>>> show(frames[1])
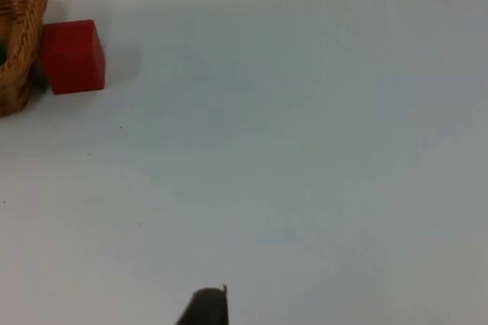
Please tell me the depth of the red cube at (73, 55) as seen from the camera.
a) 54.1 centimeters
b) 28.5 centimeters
a
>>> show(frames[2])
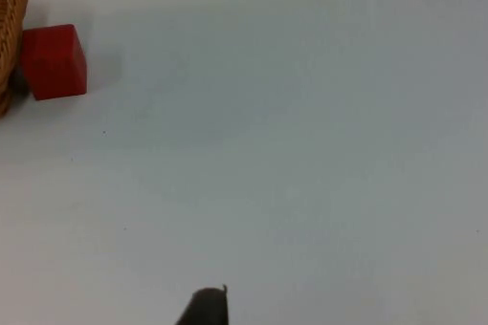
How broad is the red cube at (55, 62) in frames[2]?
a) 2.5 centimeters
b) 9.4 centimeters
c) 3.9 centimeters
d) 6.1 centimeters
d
